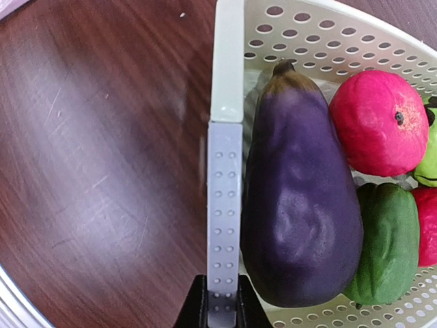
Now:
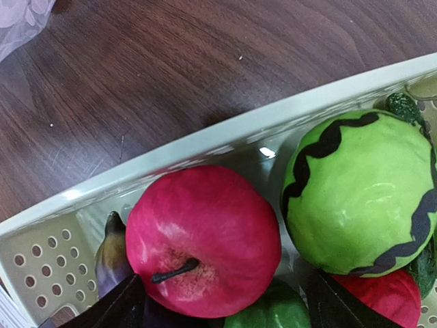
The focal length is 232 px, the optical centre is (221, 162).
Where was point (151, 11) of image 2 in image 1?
out of view
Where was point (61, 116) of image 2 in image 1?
[202, 13]
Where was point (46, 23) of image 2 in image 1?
out of view
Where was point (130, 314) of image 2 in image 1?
on the gripper
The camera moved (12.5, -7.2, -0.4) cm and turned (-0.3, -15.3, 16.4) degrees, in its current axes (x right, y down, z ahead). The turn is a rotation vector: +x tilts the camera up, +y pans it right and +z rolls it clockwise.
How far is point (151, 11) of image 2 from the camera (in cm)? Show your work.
Match in image 1: out of view, so can't triangulate
Depth ≈ 14.2 cm
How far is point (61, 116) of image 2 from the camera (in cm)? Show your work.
Match in image 1: (202, 13)
Lens distortion: too large to triangulate
Depth ≈ 15.6 cm
